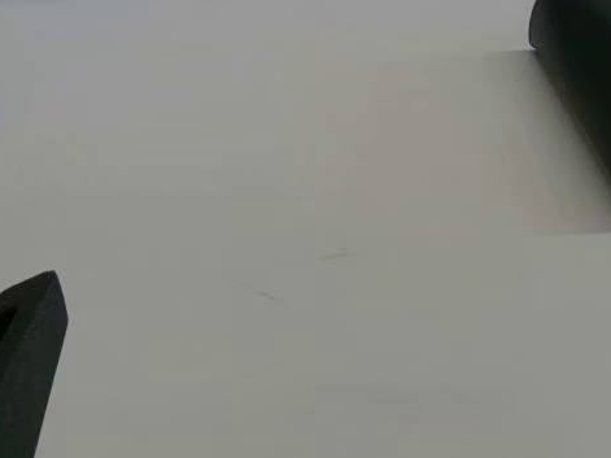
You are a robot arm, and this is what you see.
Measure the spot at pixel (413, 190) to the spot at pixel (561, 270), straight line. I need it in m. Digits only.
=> 0.081
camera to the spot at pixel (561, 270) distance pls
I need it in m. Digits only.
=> 0.319
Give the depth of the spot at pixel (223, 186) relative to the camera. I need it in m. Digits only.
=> 0.389
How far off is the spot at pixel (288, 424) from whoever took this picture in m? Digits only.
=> 0.264
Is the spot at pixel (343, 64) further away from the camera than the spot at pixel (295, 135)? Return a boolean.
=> true
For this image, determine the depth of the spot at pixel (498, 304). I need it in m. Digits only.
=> 0.305
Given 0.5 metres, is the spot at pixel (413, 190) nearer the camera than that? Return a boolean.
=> true
